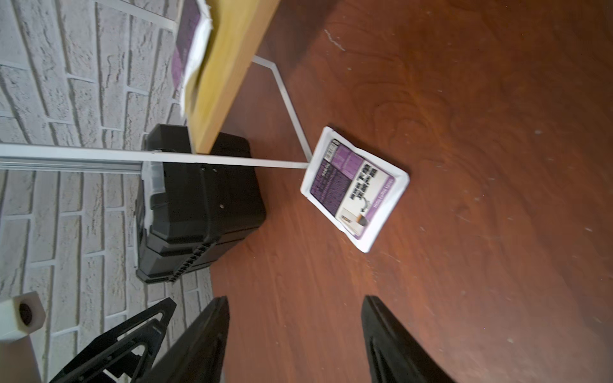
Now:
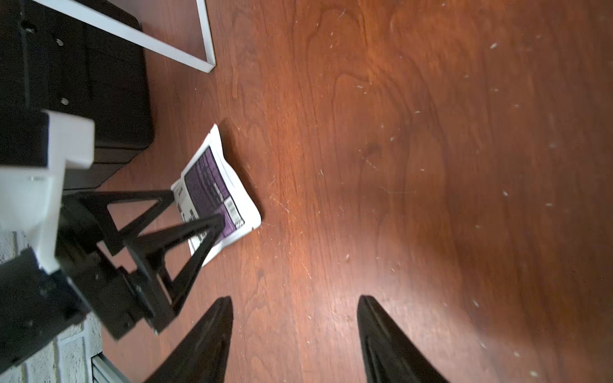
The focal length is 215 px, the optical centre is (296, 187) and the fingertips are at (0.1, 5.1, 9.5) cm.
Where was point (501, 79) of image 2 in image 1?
[552, 152]
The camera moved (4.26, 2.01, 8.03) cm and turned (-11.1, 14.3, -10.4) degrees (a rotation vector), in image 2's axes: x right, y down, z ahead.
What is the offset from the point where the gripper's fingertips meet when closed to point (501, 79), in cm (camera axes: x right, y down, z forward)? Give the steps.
Same point in image 1: (552, 152)
Lens distortion: small
Corrected for the turn = (552, 152) rotated by (11.1, -14.3, 10.4) degrees = (460, 155)
Shift in y = 155 − 79 = 76 px
Pixels from centre = 155 − 187 = -32 px
Depth = (focal length × move down − pixels from centre × move ahead) / shift = (215 × 2.01 − (-32) × 8.03) / 76 = (432.15 − (-256.96)) / 76 = 689.11 / 76 = 9.1 cm
Right of the camera ≈ 8.7 cm
Down from the camera ≈ -4.3 cm
Offset = (right, down, depth) − fingertips = (8.7, -4.3, 9.1) − (0.1, 5.1, 9.5) = (8.6, -9.4, -0.4) cm
Between the fingers? no
